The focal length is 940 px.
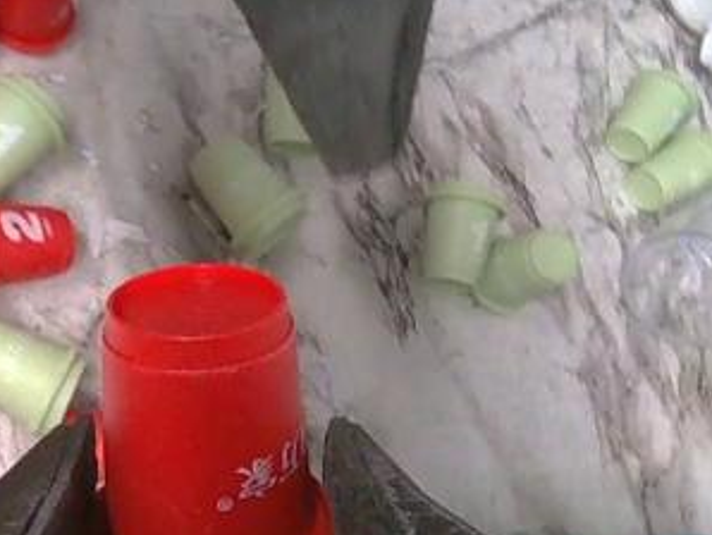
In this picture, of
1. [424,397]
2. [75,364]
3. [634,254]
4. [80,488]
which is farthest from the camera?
[634,254]

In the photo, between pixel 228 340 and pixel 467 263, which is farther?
pixel 467 263

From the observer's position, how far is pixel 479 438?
42.1 cm

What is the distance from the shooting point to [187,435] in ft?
0.37

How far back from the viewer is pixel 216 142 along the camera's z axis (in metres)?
0.37

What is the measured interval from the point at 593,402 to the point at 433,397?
0.306 ft

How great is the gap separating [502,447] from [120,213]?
7.78 inches

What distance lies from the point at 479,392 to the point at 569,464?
5.8 cm

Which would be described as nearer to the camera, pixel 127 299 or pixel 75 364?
pixel 127 299

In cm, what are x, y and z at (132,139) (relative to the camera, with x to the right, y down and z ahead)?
(-9.0, -5.1, 37.3)

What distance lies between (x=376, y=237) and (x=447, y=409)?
8.2 cm

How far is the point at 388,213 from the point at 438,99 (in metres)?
0.07

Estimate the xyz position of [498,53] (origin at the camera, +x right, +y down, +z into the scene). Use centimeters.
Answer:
(7.0, -10.7, 49.9)

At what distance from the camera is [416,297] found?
1.395ft

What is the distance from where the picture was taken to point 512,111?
492 millimetres

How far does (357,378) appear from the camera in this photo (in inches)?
15.61

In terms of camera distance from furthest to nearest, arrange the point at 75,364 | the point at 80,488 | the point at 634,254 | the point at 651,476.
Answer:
the point at 634,254, the point at 651,476, the point at 75,364, the point at 80,488

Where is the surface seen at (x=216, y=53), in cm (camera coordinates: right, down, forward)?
(-6.1, -9.1, 40.6)

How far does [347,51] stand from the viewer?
144 millimetres

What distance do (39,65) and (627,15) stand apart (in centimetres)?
34.6

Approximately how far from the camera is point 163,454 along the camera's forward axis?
114 mm

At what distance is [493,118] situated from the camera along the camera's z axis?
0.48 meters

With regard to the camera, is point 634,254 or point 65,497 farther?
point 634,254
